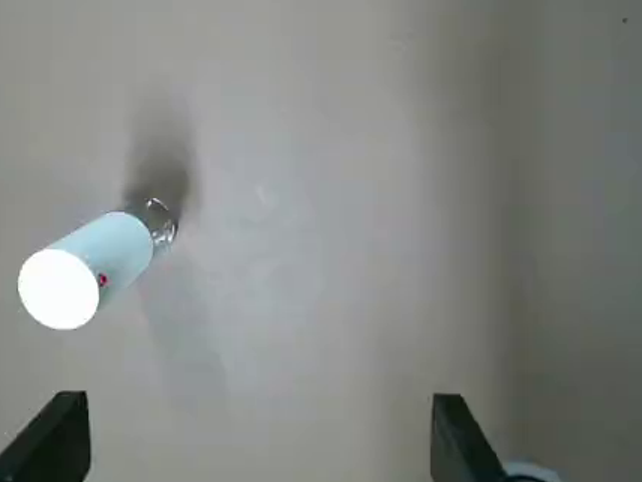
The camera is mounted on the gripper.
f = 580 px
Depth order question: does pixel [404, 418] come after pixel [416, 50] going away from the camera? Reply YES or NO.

YES.

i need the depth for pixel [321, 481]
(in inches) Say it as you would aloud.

Twenty-five inches.

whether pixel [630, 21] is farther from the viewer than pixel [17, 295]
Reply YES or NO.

NO.

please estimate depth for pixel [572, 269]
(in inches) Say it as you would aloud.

Twenty-two inches.

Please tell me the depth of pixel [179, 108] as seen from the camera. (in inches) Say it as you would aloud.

Twenty-one inches.

